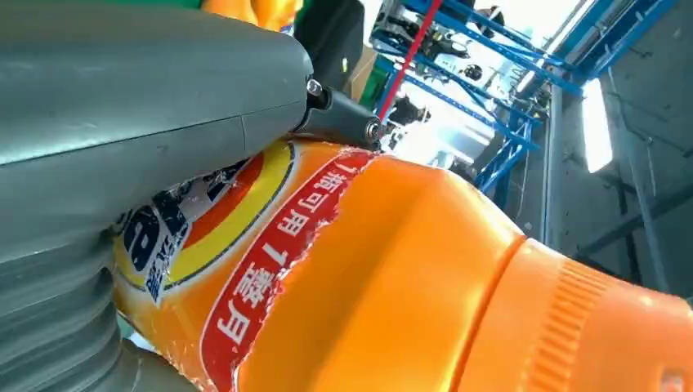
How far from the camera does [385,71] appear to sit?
284.1 centimetres

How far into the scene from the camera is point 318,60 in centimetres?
72.5
